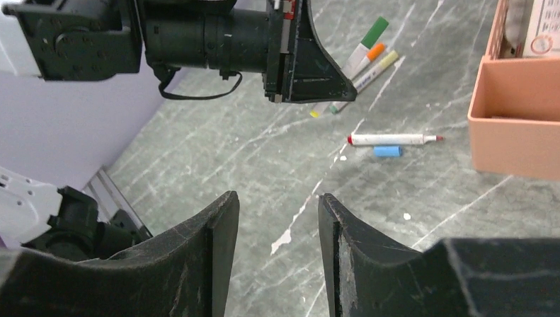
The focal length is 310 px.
Query: Give the depth of the blue cap at (388, 152) relative to the camera. Round it. Spell it out.
Result: thirty-six centimetres
Query: Find the distance between the spot at pixel (356, 236) and the camera. Round it. Spell it out.
Result: nine centimetres
Query: Which is the closer of the two, the spot at pixel (117, 89) or the spot at pixel (269, 209)?
Result: the spot at pixel (269, 209)
Query: does the camera sit more than 93 centimetres from the spot at pixel (270, 257)
Result: no
Query: Work out how far the spot at pixel (19, 168) is from the camera's viewpoint. Round it. Spell it out.
Result: sixty-three centimetres
